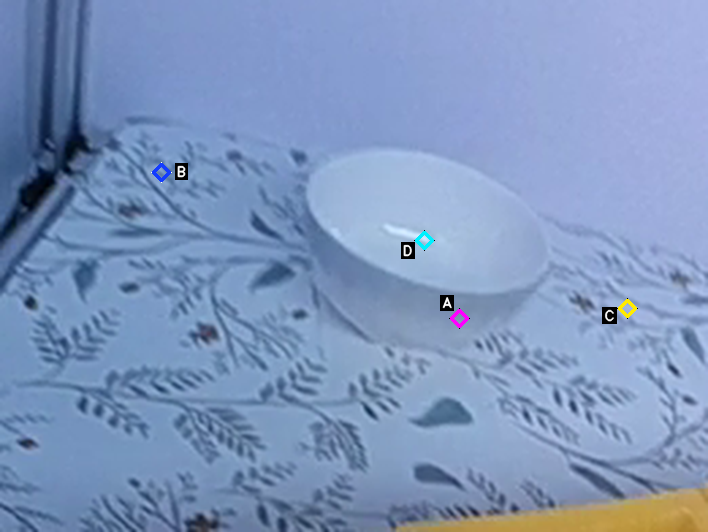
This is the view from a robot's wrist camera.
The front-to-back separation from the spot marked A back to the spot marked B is 5.0 inches.
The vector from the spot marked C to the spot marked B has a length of 11.3 inches.
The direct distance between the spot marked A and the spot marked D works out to 3.0 inches.
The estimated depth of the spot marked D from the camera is 18.7 inches.
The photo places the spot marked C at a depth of 20.9 inches.
